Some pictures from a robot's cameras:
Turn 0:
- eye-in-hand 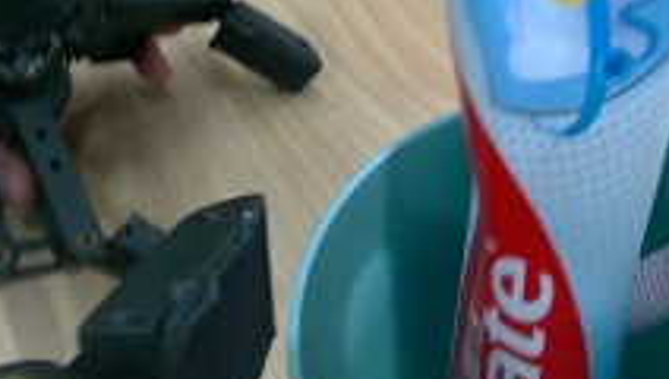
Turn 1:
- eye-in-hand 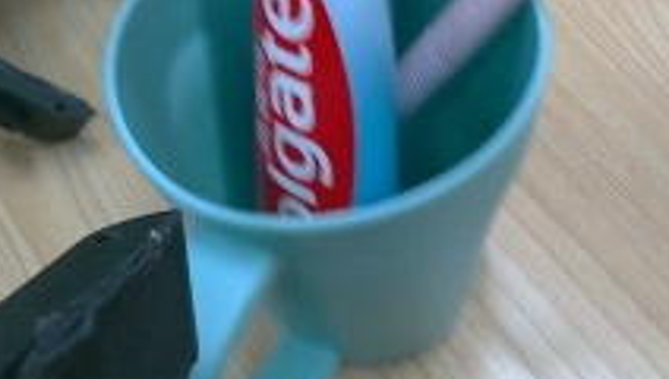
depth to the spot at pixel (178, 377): 9.0 cm.
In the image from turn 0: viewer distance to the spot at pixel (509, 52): 8.7 cm.
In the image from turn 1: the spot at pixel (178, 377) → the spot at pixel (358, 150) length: 6.8 cm.
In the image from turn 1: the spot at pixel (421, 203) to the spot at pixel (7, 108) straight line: 17.2 cm.
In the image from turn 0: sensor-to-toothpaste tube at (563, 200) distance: 9.0 cm.
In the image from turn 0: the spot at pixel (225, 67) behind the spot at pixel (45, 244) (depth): 9.9 cm.
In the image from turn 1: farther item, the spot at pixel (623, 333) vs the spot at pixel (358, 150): The spot at pixel (623, 333).
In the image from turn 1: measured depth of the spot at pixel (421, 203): 11.6 cm.
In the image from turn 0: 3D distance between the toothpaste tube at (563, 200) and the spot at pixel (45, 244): 16.4 cm.
